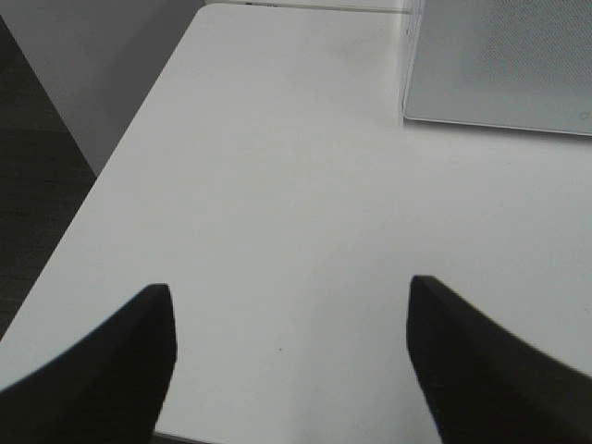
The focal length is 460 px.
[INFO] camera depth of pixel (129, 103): 1.095 m
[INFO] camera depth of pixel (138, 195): 0.487 m
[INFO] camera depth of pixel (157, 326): 0.106 m
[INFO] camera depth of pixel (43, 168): 1.757 m
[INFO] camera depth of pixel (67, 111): 1.128 m
